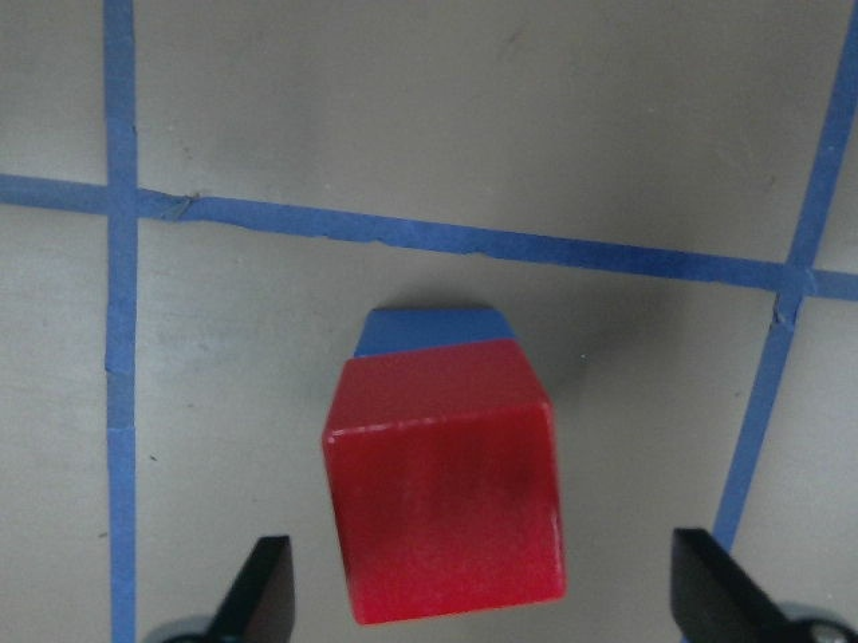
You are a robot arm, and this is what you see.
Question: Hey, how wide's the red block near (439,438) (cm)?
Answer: 4.6

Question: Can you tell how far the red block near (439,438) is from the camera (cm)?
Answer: 12.8

